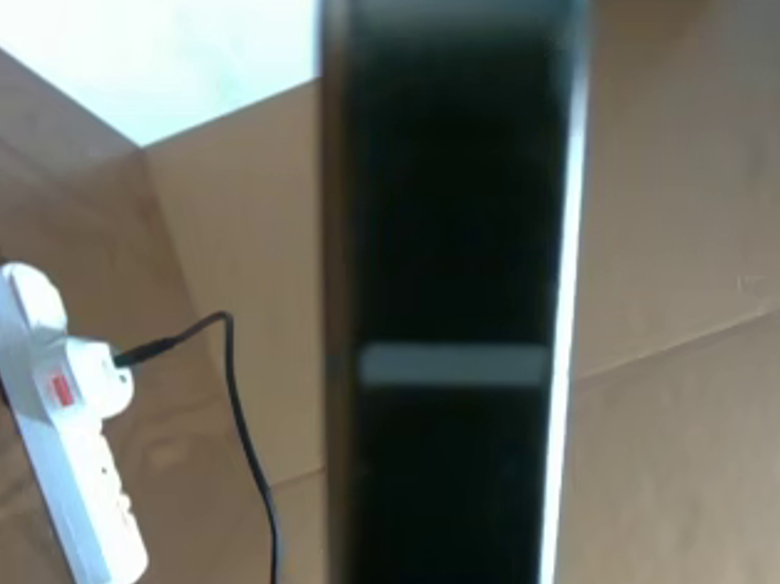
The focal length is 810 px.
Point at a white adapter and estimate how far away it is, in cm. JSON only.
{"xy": [68, 388], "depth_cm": 46.5}
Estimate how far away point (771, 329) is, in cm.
87.0
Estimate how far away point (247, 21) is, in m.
0.738
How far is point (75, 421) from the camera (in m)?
0.477
